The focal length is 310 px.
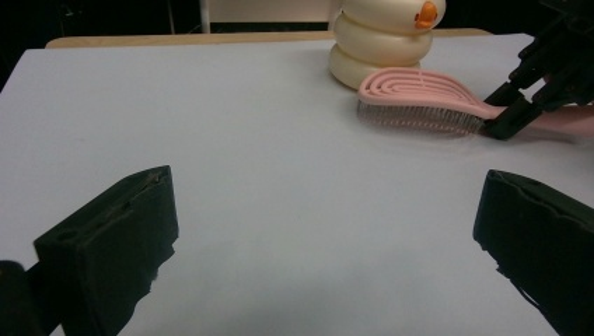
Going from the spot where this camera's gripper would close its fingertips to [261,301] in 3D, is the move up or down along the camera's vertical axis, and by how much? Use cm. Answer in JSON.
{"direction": "down", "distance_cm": 5.7}

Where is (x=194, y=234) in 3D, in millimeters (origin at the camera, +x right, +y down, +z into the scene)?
(-58, 37, 171)

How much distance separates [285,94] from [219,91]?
64mm

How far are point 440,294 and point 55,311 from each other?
16.5cm

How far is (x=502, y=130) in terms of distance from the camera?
0.901 feet

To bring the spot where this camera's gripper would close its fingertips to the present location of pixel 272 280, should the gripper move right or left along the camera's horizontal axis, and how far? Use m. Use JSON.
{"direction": "left", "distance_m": 0.022}

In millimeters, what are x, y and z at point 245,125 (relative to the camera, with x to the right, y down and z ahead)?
(-43, -36, 258)

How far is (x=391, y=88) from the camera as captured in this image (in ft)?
0.90

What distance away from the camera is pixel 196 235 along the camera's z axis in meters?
0.17

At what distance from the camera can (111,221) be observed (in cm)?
6.3

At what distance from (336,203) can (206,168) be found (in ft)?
0.30

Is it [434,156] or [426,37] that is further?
[426,37]

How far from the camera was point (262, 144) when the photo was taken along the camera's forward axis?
239 mm

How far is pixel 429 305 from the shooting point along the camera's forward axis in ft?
0.51

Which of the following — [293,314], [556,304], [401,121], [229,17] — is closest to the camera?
[556,304]

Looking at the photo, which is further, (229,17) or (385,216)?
(229,17)

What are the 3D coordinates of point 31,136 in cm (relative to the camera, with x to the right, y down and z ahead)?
(-19.1, -2.3, 21.7)

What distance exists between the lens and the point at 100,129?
0.759ft

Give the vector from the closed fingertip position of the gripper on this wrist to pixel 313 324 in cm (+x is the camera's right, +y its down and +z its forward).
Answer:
(-0.2, 6.6, 2.9)

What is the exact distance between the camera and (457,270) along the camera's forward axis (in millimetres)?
173

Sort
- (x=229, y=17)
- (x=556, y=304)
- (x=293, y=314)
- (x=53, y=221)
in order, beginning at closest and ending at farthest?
(x=556, y=304) < (x=293, y=314) < (x=53, y=221) < (x=229, y=17)

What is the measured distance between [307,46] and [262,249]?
1.071ft

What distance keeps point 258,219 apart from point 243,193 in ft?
0.08

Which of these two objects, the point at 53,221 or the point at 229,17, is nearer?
the point at 53,221

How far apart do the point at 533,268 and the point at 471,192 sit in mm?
171

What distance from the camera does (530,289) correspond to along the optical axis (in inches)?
2.85

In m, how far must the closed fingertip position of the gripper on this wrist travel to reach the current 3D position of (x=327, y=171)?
0.11
